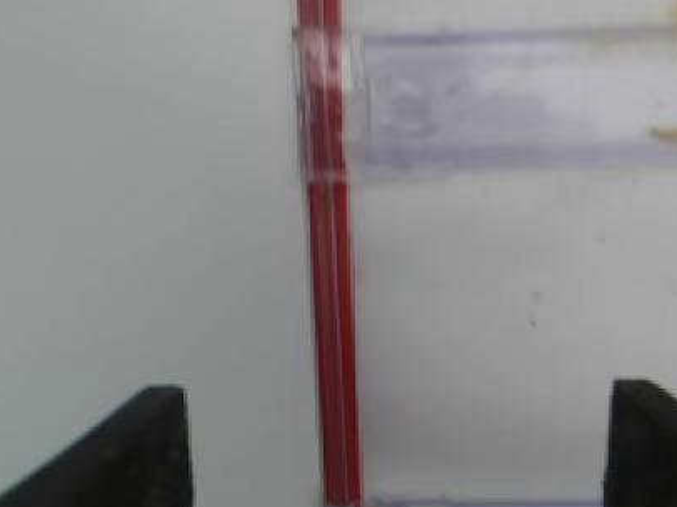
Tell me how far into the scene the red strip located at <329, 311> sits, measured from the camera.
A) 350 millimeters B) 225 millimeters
B
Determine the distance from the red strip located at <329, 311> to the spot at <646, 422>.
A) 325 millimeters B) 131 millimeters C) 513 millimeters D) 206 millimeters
B
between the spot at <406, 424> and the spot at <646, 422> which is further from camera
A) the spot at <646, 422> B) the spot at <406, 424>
B
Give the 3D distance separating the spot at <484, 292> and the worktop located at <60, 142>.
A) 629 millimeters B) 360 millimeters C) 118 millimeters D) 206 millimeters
C
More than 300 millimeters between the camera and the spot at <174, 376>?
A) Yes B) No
B
